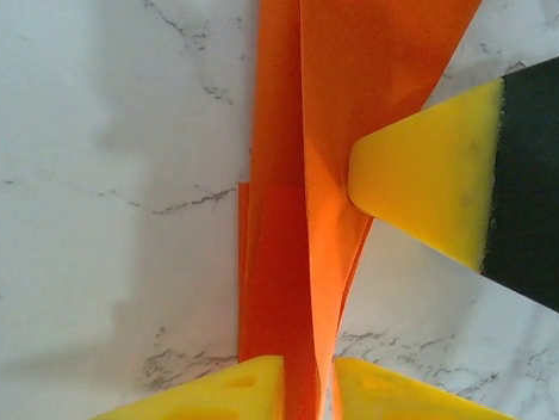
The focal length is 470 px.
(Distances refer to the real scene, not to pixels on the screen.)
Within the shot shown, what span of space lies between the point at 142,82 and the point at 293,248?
0.049 meters

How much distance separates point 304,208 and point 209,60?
3.9cm

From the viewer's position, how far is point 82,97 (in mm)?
90

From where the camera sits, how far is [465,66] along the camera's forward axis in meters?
0.145

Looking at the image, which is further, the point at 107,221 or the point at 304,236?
the point at 304,236

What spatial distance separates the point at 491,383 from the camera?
15.7 cm

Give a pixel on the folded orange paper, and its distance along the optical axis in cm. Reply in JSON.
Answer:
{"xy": [318, 131], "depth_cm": 11.1}

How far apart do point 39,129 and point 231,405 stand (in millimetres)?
59

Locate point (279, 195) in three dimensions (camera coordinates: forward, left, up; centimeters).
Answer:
(11.0, 0.0, 0.3)

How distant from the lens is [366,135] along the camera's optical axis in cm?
12.0

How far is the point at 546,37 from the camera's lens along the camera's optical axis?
0.549ft

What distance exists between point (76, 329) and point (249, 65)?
67 millimetres

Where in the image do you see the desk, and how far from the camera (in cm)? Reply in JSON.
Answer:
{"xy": [44, 190], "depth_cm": 8.7}

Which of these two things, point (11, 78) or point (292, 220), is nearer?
point (11, 78)

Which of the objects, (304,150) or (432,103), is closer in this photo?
(304,150)

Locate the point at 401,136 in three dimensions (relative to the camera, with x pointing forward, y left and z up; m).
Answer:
(0.098, -0.026, 0.015)

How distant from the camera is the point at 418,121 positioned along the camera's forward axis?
0.308 ft

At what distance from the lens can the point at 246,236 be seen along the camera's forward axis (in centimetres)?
10.8

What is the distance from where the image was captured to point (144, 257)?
9.7cm
